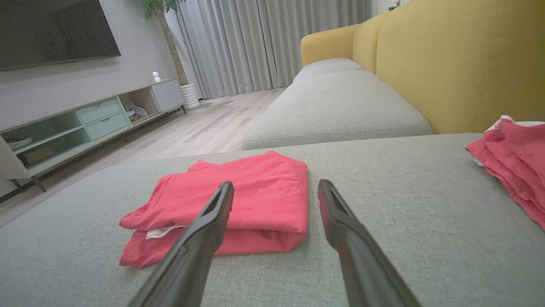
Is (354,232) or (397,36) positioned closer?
(354,232)

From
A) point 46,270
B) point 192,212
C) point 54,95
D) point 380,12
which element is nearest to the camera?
point 192,212

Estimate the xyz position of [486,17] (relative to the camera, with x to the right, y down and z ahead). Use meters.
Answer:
(0.427, -0.305, 0.387)

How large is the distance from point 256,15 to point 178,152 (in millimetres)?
2702

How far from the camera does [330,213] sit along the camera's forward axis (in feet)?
0.278

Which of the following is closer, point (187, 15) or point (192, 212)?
point (192, 212)

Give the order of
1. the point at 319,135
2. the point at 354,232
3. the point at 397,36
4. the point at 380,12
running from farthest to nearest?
1. the point at 380,12
2. the point at 397,36
3. the point at 319,135
4. the point at 354,232

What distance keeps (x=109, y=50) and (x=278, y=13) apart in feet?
7.514

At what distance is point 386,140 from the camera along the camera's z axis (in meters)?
0.399

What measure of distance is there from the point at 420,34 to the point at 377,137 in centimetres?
44.0

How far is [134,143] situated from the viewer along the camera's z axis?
2.171m

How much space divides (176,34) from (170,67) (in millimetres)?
659

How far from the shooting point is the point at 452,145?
0.331 m

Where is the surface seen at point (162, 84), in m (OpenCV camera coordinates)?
(-1.381, -1.069, 2.589)

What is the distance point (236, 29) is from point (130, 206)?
3758 millimetres

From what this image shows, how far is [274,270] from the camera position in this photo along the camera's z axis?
19.1 centimetres

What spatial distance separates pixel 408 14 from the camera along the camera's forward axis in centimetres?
77.9

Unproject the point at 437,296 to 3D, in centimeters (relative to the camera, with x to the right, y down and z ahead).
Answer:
(12.2, 9.4, 15.0)

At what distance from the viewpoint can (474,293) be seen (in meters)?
0.146

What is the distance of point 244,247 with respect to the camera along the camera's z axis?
20.8 cm

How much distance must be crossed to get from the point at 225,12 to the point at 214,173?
386.5 centimetres

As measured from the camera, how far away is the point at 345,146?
39.3 cm

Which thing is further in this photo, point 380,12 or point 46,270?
point 380,12
